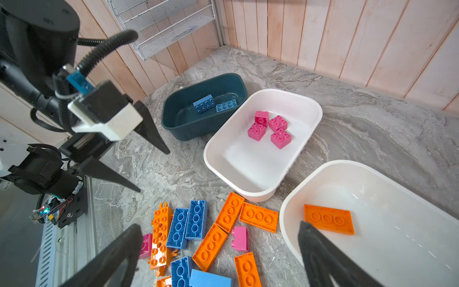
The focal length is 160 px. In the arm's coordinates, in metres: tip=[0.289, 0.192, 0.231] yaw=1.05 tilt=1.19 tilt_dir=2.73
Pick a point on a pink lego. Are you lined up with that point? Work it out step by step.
Pink lego: at (239, 244)
Where the gripper would land if lowered vertically: (252, 266)
Error right in the picture ≈ -0.014 m
Error up in the picture ≈ 0.024 m
Picture right, in the arm's axes = (cos(yaw), sin(yaw)) = (cos(1.05), sin(1.05)) = (0.498, 0.867)
Picture up, in the arm's axes = (-sin(yaw), cos(yaw)) = (-0.867, 0.498)
Move = error right × picture right + error up × picture up = -0.014 × (0.498, 0.867) + 0.024 × (-0.867, 0.498) = (-0.028, 0.000) m
Goal = tip + move = (0.289, 0.192) + (-0.028, 0.000) = (0.261, 0.192) m
Length of the move = √((-0.028)² + 0.000²) = 0.028 m
Lined up (within 0.02 m)? 0.028 ≥ 0.02, so no
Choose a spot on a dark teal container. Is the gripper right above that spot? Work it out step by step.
Dark teal container: at (187, 124)
Where the gripper would land if lowered vertically: (252, 266)
Error right in the picture ≈ -0.118 m
Error up in the picture ≈ 0.268 m
Picture right, in the arm's axes = (cos(yaw), sin(yaw)) = (cos(1.05), sin(1.05)) = (0.498, 0.867)
Picture up, in the arm's axes = (-sin(yaw), cos(yaw)) = (-0.867, 0.498)
Move = error right × picture right + error up × picture up = -0.118 × (0.498, 0.867) + 0.268 × (-0.867, 0.498) = (-0.291, 0.031) m
Goal = tip + move = (0.289, 0.192) + (-0.291, 0.031) = (-0.002, 0.223) m
Length of the move = √((-0.291)² + 0.031²) = 0.293 m
Lined up (within 0.02 m)? 0.293 ≥ 0.02, so no
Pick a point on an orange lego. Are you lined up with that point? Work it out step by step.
Orange lego: at (330, 219)
Where the gripper would land if lowered vertically: (252, 266)
Error right in the picture ≈ 0.130 m
Error up in the picture ≈ 0.050 m
Picture right, in the arm's axes = (cos(yaw), sin(yaw)) = (cos(1.05), sin(1.05)) = (0.498, 0.867)
Picture up, in the arm's axes = (-sin(yaw), cos(yaw)) = (-0.867, 0.498)
Move = error right × picture right + error up × picture up = 0.130 × (0.498, 0.867) + 0.050 × (-0.867, 0.498) = (0.021, 0.138) m
Goal = tip + move = (0.289, 0.192) + (0.021, 0.138) = (0.310, 0.330) m
Length of the move = √(0.021² + 0.138²) = 0.140 m
Lined up (within 0.02 m)? 0.140 ≥ 0.02, so no
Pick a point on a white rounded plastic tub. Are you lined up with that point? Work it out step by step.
White rounded plastic tub: at (251, 164)
Where the gripper would land if lowered vertically: (252, 266)
Error right in the picture ≈ 0.021 m
Error up in the picture ≈ 0.172 m
Picture right, in the arm's axes = (cos(yaw), sin(yaw)) = (cos(1.05), sin(1.05)) = (0.498, 0.867)
Picture up, in the arm's axes = (-sin(yaw), cos(yaw)) = (-0.867, 0.498)
Move = error right × picture right + error up × picture up = 0.021 × (0.498, 0.867) + 0.172 × (-0.867, 0.498) = (-0.139, 0.104) m
Goal = tip + move = (0.289, 0.192) + (-0.139, 0.104) = (0.150, 0.296) m
Length of the move = √((-0.139)² + 0.104²) = 0.174 m
Lined up (within 0.02 m)? 0.174 ≥ 0.02, so no
